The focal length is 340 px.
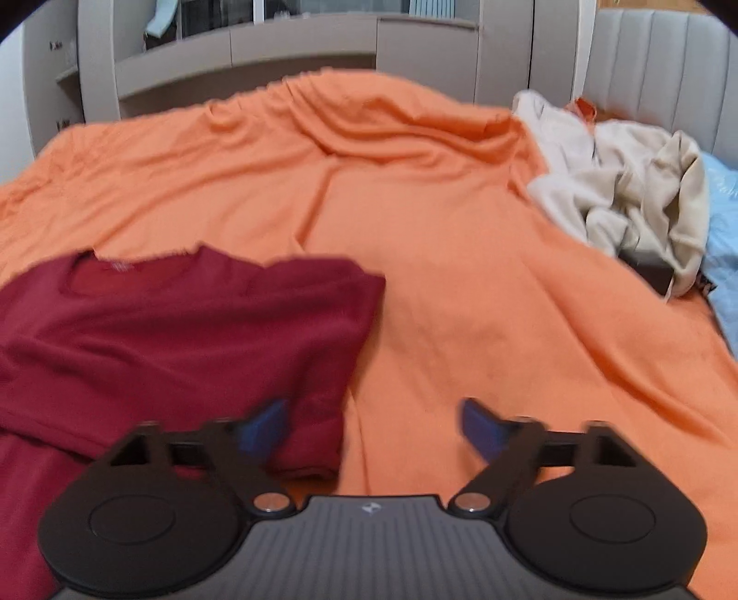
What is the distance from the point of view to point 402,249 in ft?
0.816

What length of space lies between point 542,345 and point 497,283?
5.1 centimetres

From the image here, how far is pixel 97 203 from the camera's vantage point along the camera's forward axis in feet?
1.523

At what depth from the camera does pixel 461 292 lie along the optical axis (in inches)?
8.53

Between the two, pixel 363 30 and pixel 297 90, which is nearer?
pixel 297 90

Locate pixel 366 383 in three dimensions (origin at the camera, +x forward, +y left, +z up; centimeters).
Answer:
(20.0, 0.3, -3.6)

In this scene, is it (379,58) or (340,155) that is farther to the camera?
(379,58)

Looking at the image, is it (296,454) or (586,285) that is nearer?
(296,454)

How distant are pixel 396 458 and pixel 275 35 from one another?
67.21 inches

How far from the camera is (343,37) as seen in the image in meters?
1.130

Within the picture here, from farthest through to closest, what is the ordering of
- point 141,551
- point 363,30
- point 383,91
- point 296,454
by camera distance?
1. point 363,30
2. point 383,91
3. point 296,454
4. point 141,551

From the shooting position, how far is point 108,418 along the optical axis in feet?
0.498

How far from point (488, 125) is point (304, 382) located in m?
0.544

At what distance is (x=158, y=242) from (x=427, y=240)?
11.76 inches

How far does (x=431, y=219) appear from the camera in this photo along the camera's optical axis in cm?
28.7

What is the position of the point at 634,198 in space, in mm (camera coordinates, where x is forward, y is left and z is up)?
(314, -326, 153)

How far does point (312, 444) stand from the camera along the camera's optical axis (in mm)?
147

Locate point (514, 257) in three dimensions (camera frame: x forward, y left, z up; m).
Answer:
(0.227, -0.102, 0.046)

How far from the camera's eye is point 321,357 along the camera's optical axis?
0.619 feet

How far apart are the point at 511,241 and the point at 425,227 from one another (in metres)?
0.071

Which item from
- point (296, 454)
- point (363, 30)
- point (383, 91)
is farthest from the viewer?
point (363, 30)

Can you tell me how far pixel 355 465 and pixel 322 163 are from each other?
51.2 cm

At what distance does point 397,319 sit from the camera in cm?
22.3
